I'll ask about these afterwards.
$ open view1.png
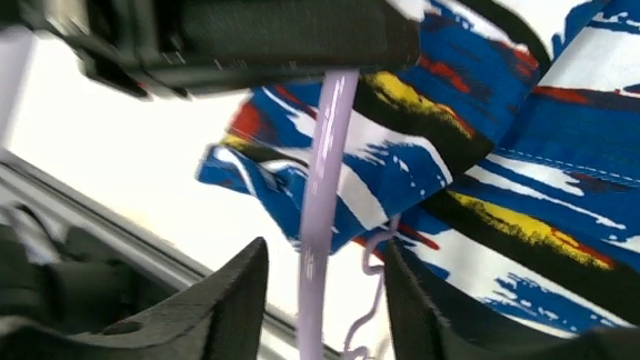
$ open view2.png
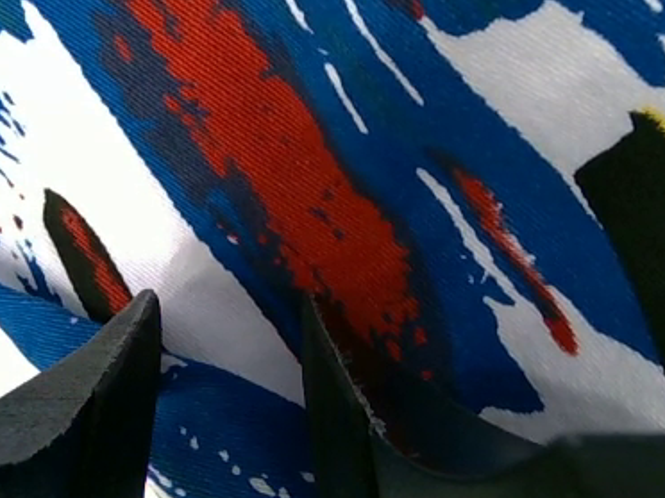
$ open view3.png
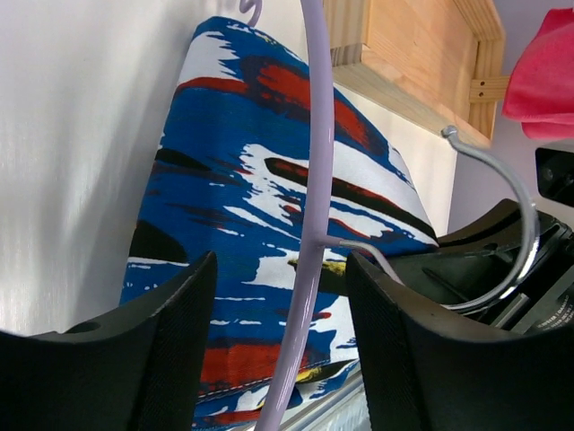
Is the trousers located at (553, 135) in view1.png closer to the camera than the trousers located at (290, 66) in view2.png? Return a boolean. False
